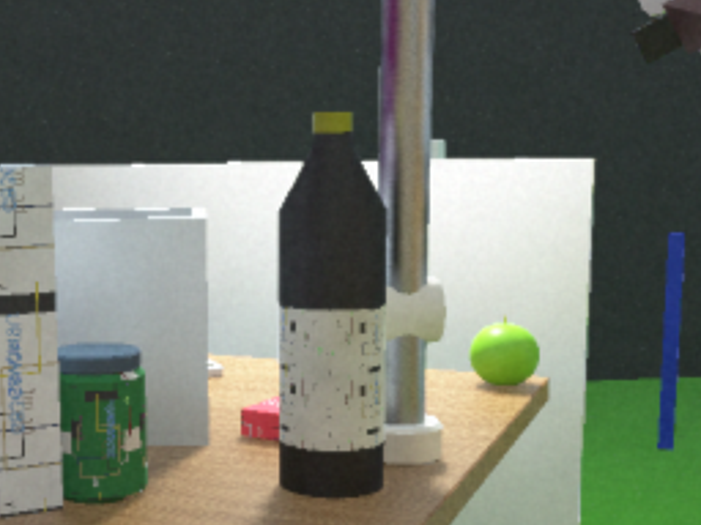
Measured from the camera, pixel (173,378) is 110.8 cm away.
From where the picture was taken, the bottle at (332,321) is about 94.3 cm away.
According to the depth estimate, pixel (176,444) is 111.5 cm from the camera.
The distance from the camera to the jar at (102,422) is 91.1 cm.
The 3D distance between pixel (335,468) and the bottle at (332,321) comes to 12.1 cm.
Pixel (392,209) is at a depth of 105.0 cm.
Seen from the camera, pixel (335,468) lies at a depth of 95.5 cm.
